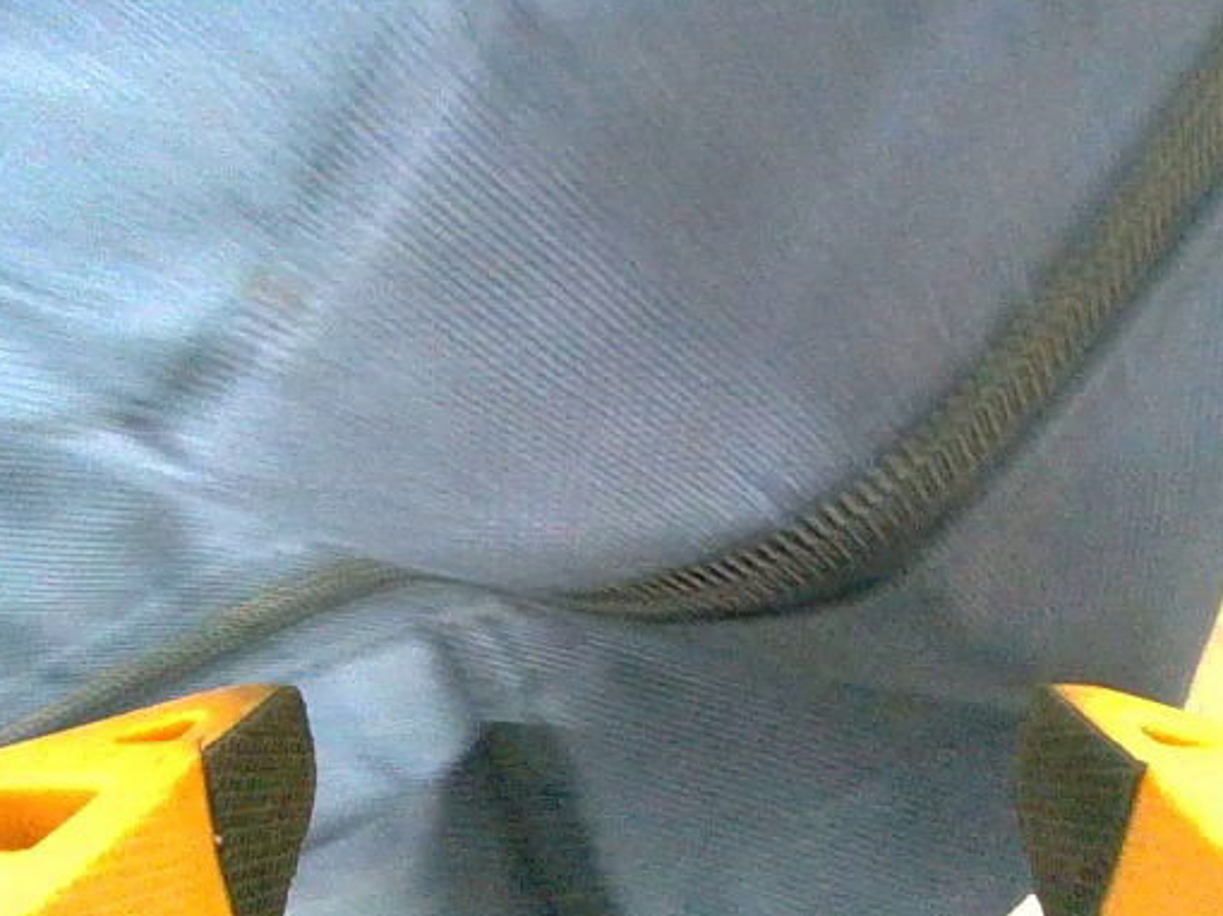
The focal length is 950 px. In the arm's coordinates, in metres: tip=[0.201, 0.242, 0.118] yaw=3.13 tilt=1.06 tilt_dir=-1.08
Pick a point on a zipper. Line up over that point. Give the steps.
Zipper: pixel (1046, 360)
Where the gripper would land: (858, 745)
Error right in the picture ≈ 0.034 m
Error up in the picture ≈ 0.041 m
Picture right, in the arm's axes = (cos(yaw), sin(yaw)) = (cos(3.13), sin(3.13)) = (-1.000, 0.012)
Picture up, in the arm's axes = (-sin(yaw), cos(yaw)) = (-0.012, -1.000)
Move = error right * picture right + error up * picture up = 0.034 * (-1.000, 0.012) + 0.041 * (-0.012, -1.000) = (-0.034, -0.041) m
New position = tip + move = (0.201, 0.242) + (-0.034, -0.041) = (0.167, 0.201) m
Distance to move = sqrt((-0.034)^2 + (-0.041)^2) = 0.053 m
Lined up before the move (within 0.02 m)? 0.053 >= 0.02, so no
